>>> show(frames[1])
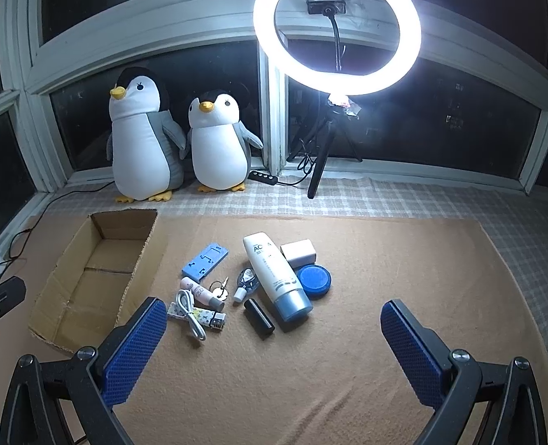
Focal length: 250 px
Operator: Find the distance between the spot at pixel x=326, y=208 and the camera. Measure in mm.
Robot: approx. 491 mm
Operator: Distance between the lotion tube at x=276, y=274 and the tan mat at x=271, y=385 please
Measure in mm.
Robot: approx. 142 mm
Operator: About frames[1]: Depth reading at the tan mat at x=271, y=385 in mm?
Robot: approx. 244 mm
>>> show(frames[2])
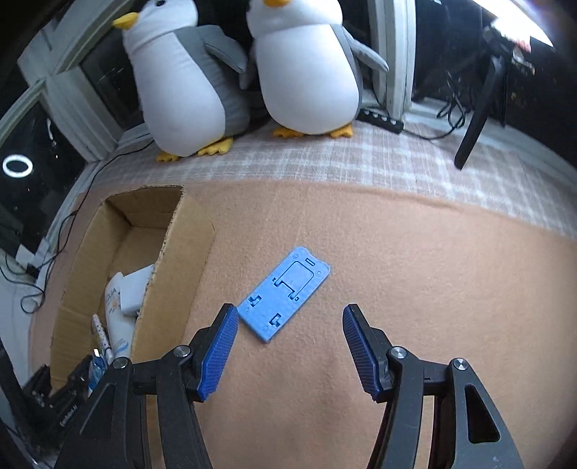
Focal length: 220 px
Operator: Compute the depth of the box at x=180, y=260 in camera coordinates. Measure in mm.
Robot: approx. 157 mm
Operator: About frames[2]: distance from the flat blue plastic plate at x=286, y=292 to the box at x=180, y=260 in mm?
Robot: approx. 86 mm
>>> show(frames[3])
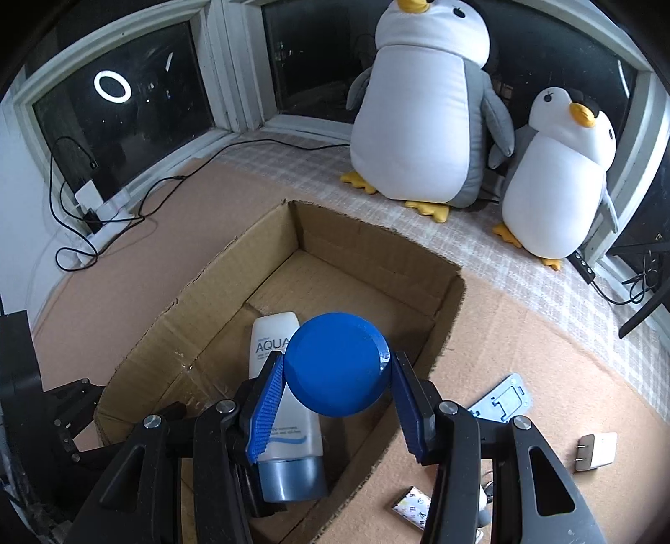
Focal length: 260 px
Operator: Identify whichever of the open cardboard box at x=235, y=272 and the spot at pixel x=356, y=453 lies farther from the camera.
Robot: the open cardboard box at x=235, y=272
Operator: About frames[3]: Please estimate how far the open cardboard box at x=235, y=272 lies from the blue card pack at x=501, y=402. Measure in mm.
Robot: approx. 243 mm
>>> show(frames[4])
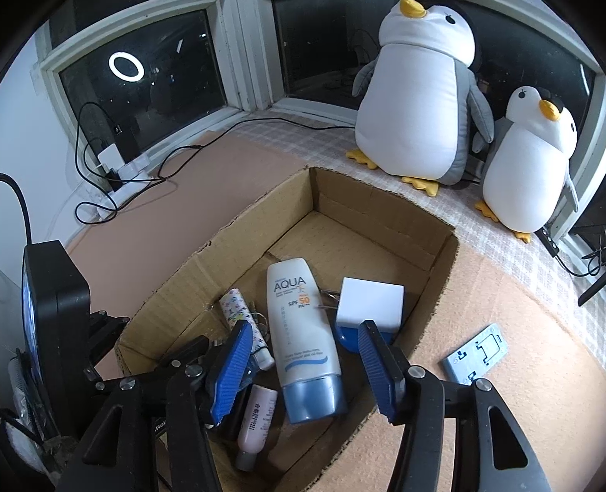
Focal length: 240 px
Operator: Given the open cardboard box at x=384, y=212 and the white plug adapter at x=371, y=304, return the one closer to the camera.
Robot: the white plug adapter
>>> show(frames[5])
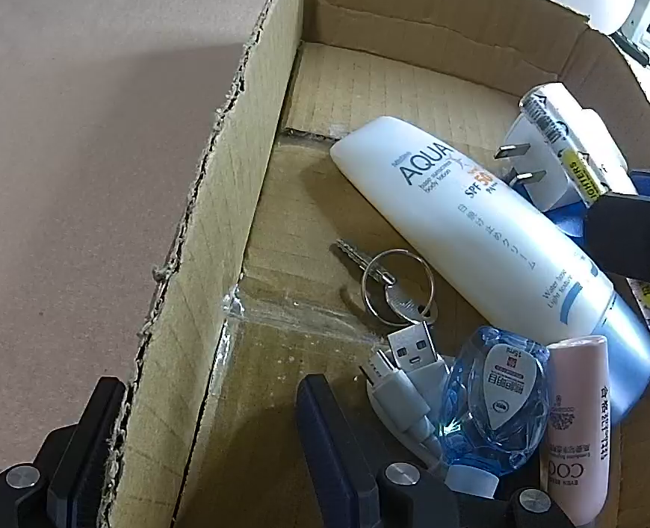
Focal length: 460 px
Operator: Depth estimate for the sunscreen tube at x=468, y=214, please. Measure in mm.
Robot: approx. 147 mm
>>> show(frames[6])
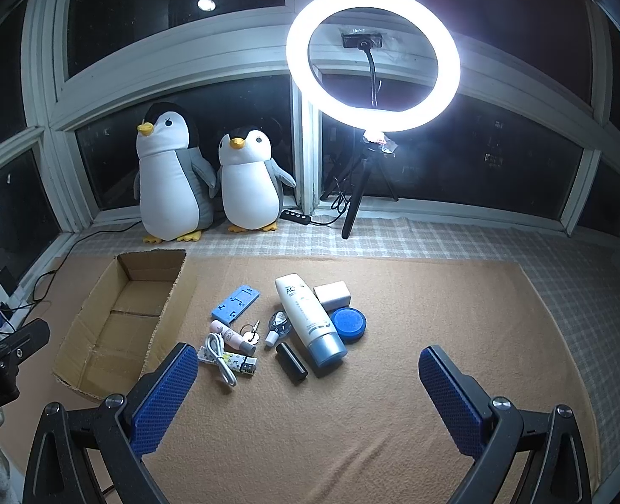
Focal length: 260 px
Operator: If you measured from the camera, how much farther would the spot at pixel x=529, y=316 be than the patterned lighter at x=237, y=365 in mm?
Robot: approx. 48 mm
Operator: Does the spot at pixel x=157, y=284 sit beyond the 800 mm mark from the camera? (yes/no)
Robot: no
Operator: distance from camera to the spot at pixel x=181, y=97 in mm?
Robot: approx. 461 mm
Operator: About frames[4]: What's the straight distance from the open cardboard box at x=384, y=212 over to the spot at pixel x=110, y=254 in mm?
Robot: approx. 385 mm
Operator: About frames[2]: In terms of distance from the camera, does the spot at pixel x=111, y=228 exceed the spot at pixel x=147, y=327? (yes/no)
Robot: yes
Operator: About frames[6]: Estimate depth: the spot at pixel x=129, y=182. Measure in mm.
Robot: approx. 592 mm
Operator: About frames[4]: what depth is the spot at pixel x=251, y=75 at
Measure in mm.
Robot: approx. 464 mm
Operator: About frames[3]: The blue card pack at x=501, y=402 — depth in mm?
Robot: approx. 162 mm
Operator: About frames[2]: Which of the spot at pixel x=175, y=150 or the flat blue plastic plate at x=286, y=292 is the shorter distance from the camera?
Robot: the flat blue plastic plate at x=286, y=292
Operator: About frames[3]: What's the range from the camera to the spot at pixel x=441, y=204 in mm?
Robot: approx. 290 mm
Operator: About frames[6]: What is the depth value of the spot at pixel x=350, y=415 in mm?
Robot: approx. 249 mm
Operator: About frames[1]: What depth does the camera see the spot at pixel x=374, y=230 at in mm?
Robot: approx. 435 mm
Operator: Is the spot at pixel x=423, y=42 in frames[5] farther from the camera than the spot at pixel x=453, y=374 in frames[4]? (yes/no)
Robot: yes
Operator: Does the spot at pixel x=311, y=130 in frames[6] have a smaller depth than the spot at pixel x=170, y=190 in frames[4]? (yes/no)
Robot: no
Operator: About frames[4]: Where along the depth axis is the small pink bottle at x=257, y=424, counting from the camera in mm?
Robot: approx. 126 mm
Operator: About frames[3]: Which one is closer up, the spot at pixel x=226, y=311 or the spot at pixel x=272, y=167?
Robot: the spot at pixel x=226, y=311
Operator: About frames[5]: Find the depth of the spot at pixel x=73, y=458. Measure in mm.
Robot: approx. 71 mm
